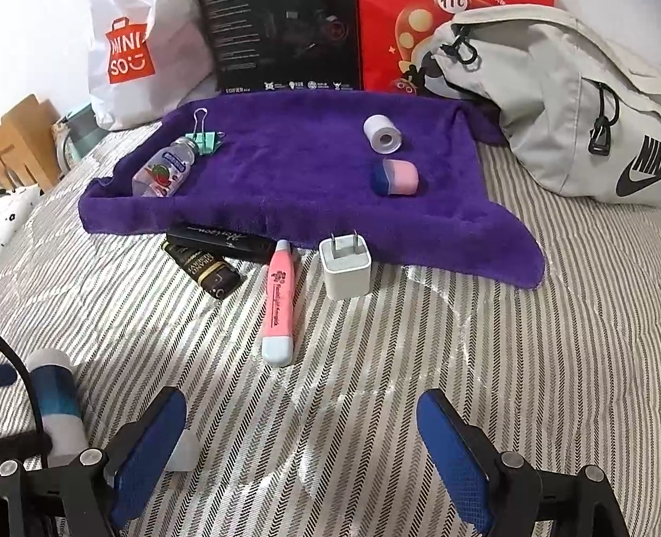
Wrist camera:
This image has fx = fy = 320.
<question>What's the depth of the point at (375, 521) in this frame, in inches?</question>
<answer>Somewhere near 4.4 inches.</answer>
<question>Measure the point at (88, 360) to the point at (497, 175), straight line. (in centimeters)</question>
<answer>It comes to 37.4 centimeters.</answer>
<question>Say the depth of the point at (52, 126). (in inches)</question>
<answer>I'd estimate 22.7 inches.</answer>
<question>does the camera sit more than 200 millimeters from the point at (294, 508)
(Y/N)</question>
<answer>N</answer>
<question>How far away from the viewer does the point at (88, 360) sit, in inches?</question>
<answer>6.7 inches or so.</answer>
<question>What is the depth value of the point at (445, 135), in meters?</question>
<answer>0.287 meters, roughly.</answer>
